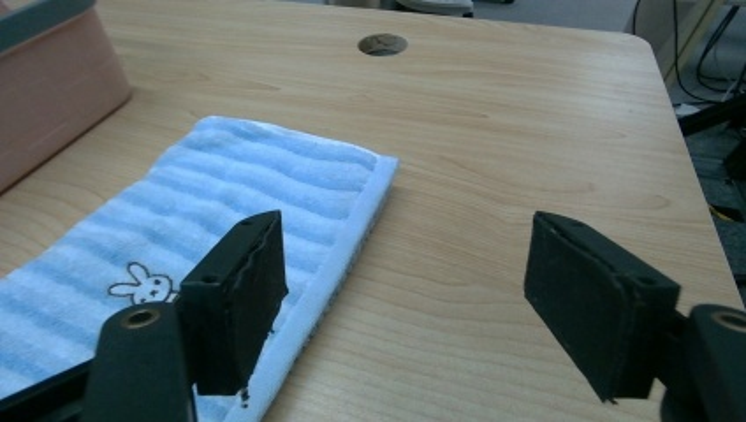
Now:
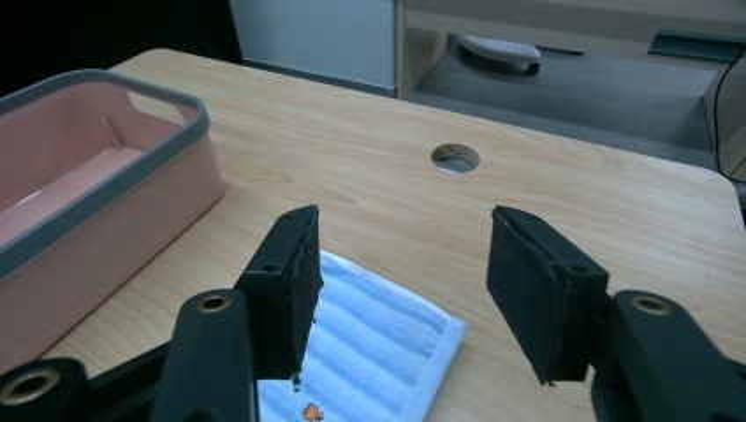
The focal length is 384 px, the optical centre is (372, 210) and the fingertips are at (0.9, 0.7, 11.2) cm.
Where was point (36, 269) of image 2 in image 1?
out of view
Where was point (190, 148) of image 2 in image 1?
[73, 22]
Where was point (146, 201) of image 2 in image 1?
[24, 80]
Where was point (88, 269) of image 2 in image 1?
out of view
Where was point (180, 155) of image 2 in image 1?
[59, 28]
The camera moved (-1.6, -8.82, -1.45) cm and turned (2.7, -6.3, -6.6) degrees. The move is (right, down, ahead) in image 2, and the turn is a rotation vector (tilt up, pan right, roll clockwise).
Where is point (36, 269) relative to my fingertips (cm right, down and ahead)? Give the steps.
Same point in image 1: out of view, so can't triangulate
Estimated depth: about 23.0 cm
Right of the camera: about -20.4 cm
Down from the camera: about 3.6 cm
Offset = (right, down, depth) - fingertips = (-20.4, 3.6, 23.0) - (0.9, 0.7, 11.2) = (-21.3, 2.9, 11.8) cm
Between the fingers? no
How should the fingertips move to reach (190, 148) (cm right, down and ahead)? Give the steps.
Same point in image 1: (73, 22)
Lens distortion: small
With the camera's turn undone = (73, 22) rotated by (-2.7, 6.3, 6.6) degrees = (161, 29)
Disparity in y = 29 - 148 = -119 px
Pixels from centre = 29 - 210 = -181 px
Depth = (focal length * move down - pixels from centre * move ahead) / disparity = (384 * (-8.82) - (-181) * (-1.45)) / (-119) = (-3386.88 - 262.45) / (-119) = -3649.33 / (-119) = 30.7 cm
Right of the camera = (x - centre x) * depth / focal length = (190 - 372) * 30.7 / 384 = -14.6 cm
Down from the camera = (y - centre y) * depth / focal length = (148 - 210) * 30.7 / 384 = -5.0 cm
Offset = (right, down, depth) - fingertips = (-14.6, -5.0, 30.7) - (0.9, 0.7, 11.2) = (-15.5, -5.7, 19.5) cm
Between the fingers? no
